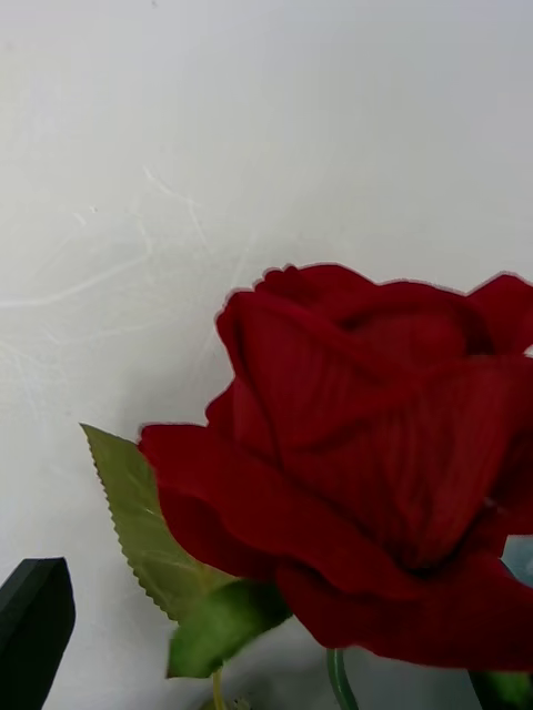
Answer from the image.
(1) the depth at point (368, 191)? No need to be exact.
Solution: It's roughly 138 mm from the lens.
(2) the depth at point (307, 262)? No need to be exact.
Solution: It's roughly 137 mm from the lens.
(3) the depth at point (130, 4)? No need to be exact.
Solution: It's roughly 143 mm from the lens.
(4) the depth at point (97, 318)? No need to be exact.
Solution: It's roughly 137 mm from the lens.
